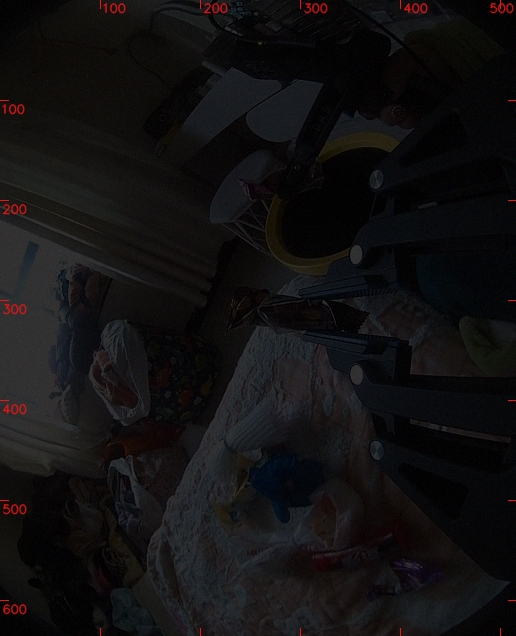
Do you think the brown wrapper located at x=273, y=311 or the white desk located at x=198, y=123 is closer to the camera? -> The brown wrapper
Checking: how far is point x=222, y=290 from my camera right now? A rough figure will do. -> Around 1.50 metres
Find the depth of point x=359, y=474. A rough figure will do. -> Around 0.19 metres
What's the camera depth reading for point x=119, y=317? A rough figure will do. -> Around 1.26 metres
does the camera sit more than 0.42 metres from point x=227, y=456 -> Nope
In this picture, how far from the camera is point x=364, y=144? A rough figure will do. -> Around 0.30 metres
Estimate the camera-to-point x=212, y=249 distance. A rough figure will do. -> Around 1.42 metres
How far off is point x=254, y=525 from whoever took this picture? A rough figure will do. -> Around 0.24 metres
